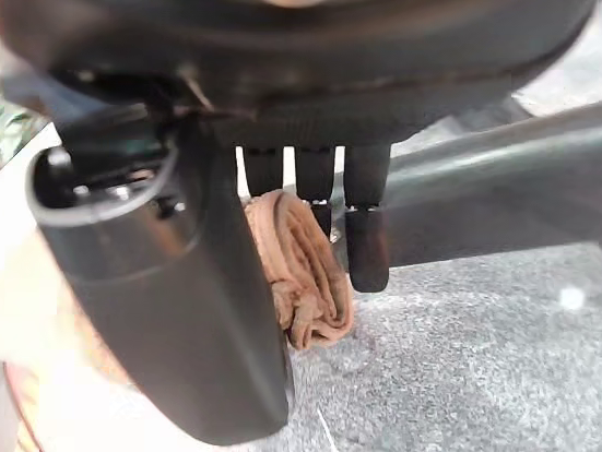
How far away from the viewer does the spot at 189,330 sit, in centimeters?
roughly 6.6 centimeters
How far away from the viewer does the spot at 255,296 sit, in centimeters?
roughly 7.6 centimeters
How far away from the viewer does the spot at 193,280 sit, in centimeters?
roughly 6.2 centimeters
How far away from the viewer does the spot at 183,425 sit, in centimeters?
roughly 8.2 centimeters
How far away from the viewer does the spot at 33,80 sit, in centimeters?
roughly 5.0 centimeters
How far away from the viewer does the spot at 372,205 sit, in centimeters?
roughly 13.4 centimeters
